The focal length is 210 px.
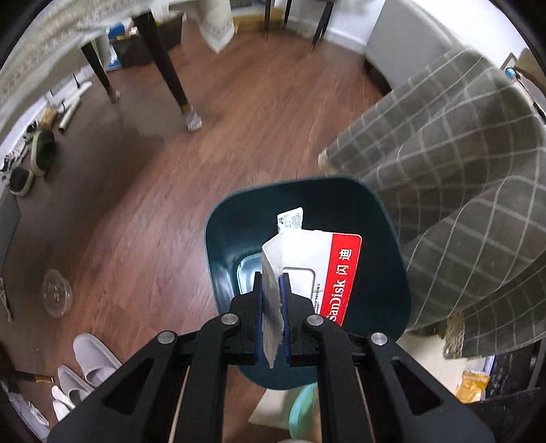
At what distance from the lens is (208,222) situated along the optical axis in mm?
209

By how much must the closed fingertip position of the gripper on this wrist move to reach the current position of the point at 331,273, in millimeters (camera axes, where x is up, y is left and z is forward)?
(5, -38, -7)

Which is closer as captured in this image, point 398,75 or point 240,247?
point 240,247

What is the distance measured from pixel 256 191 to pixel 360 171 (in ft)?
0.828

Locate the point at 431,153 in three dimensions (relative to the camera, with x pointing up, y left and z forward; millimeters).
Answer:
(84, -185, 179)

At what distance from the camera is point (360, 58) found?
1.029m

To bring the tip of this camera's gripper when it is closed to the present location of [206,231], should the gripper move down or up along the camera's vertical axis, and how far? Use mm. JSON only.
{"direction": "up", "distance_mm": 29}

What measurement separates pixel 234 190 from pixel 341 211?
12.45 inches

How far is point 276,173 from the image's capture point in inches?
22.73

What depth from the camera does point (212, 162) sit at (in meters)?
0.563

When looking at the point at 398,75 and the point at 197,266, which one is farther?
the point at 398,75

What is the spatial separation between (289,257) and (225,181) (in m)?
0.467

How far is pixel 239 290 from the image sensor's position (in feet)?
1.467

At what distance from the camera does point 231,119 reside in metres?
0.630

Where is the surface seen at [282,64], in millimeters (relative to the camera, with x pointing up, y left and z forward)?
(797, -54, 813)

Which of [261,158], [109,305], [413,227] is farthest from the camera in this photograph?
[261,158]

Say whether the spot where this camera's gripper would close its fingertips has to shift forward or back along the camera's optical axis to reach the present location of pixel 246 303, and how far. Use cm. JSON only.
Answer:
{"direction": "back", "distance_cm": 3.8}

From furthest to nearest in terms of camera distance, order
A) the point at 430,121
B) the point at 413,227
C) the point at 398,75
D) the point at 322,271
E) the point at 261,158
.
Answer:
the point at 398,75, the point at 261,158, the point at 413,227, the point at 430,121, the point at 322,271

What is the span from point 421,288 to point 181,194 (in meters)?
0.552

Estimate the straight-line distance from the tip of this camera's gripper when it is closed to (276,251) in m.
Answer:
0.023

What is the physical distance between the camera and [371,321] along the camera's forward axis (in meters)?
0.262

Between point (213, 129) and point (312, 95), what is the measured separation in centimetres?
44.8

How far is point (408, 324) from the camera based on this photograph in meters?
0.232

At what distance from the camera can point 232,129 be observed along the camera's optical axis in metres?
0.614

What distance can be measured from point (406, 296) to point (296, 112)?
0.690m

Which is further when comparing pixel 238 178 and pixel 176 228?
pixel 238 178

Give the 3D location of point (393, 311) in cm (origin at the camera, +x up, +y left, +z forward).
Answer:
(-11.4, -16.3, 22.7)
